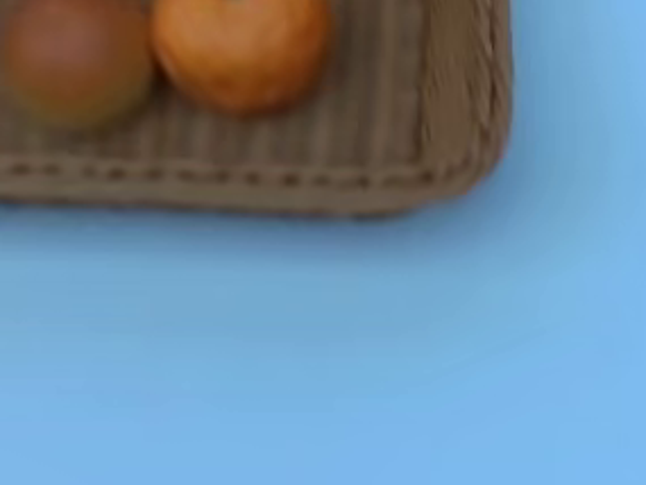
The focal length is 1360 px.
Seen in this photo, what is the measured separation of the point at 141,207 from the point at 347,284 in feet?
0.315

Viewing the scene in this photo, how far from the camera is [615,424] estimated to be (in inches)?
20.67

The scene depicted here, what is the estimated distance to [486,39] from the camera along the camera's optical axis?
21.00 inches

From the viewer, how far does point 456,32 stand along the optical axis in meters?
0.564

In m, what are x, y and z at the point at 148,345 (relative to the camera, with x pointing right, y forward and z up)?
(-0.070, 0.551, -0.041)

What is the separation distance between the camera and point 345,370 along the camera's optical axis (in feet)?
1.776

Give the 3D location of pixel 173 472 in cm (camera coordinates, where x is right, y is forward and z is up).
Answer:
(-5.7, 52.3, -8.6)

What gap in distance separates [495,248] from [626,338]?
6.3cm

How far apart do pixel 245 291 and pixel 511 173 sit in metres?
0.124

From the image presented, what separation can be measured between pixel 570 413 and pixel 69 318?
0.662 feet

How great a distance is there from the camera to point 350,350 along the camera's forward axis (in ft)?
1.790

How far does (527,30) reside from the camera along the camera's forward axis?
0.622 metres

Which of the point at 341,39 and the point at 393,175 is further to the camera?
the point at 341,39

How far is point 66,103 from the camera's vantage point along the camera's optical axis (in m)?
0.553

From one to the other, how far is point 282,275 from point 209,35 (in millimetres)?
103

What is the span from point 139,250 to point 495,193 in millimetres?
152

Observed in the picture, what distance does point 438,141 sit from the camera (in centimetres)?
54.9

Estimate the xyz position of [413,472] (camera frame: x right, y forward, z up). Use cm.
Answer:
(3.4, 51.9, -8.5)

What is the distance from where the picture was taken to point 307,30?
1.820ft
